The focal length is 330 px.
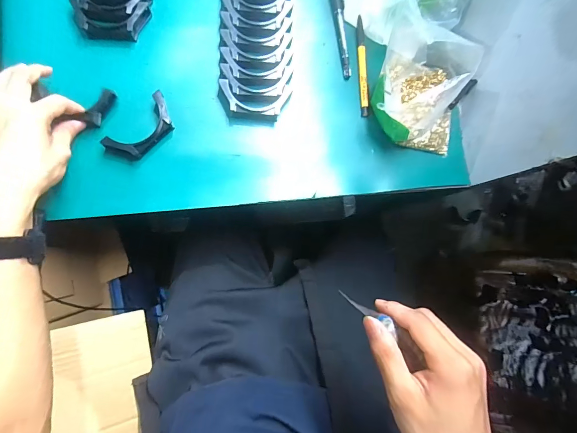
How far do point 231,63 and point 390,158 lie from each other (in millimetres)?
238

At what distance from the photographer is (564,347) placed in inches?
39.82

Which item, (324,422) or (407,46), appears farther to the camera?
(407,46)

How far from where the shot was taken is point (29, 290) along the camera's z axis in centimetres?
30.4

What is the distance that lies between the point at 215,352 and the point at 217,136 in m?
0.29

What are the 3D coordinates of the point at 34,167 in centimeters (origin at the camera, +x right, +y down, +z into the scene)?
(-24.8, -4.8, 31.4)

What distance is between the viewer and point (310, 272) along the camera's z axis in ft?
1.87

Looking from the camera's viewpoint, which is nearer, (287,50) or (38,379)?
(38,379)

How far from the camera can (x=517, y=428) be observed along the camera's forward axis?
0.97 metres

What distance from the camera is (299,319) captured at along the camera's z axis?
49.6 cm

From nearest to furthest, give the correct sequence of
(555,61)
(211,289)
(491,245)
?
1. (555,61)
2. (211,289)
3. (491,245)

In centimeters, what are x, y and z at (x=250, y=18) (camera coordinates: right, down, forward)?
(-5.0, -25.1, 42.6)

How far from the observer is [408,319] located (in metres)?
0.28

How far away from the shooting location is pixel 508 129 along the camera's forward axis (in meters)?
0.40

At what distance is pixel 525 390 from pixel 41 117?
4.141ft

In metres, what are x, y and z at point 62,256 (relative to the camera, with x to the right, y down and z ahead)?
(-0.435, 0.077, 0.618)

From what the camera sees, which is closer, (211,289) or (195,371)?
(195,371)

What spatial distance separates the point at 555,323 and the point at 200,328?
3.464 ft

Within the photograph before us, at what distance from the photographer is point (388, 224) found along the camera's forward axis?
0.82 meters

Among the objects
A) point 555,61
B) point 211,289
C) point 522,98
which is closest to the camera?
point 555,61

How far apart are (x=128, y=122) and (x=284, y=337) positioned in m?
0.35

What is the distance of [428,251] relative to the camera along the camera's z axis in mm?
994

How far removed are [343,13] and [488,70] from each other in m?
0.20
